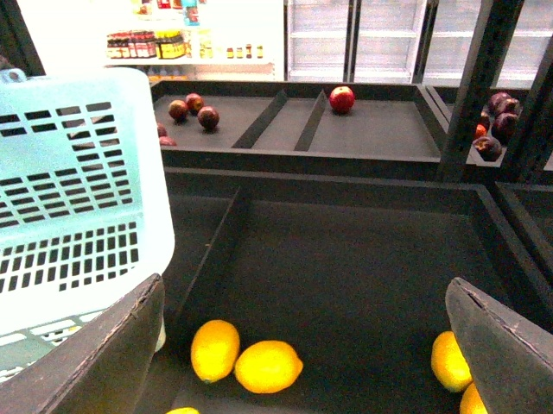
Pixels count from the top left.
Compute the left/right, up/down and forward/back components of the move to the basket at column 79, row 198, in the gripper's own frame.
10.1in to the left; 5.2in down; 11.9in forward
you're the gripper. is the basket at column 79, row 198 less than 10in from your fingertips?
no
